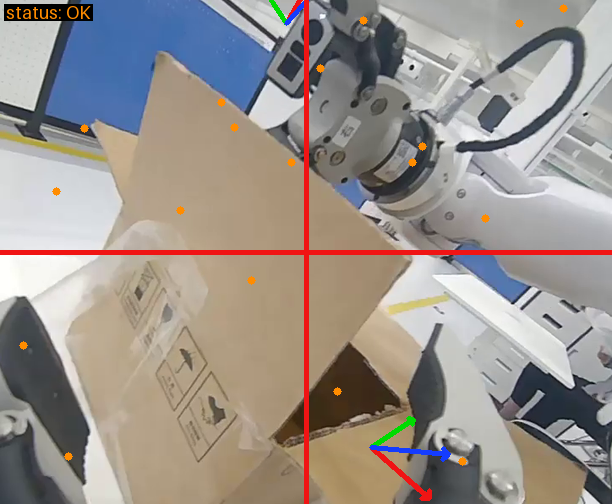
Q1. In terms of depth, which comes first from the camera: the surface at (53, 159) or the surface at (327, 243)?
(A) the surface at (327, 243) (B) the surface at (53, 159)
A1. A

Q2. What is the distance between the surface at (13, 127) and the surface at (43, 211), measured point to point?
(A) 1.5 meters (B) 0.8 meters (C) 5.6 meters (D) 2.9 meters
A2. B

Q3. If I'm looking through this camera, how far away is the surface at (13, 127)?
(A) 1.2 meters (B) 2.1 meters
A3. B

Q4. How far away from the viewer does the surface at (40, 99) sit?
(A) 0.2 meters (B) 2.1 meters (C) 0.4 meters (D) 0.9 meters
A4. B

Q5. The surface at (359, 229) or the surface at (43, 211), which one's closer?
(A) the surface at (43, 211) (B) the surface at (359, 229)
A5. B

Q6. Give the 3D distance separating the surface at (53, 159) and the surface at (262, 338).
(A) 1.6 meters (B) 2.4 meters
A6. B

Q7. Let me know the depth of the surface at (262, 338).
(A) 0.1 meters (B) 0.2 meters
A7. B

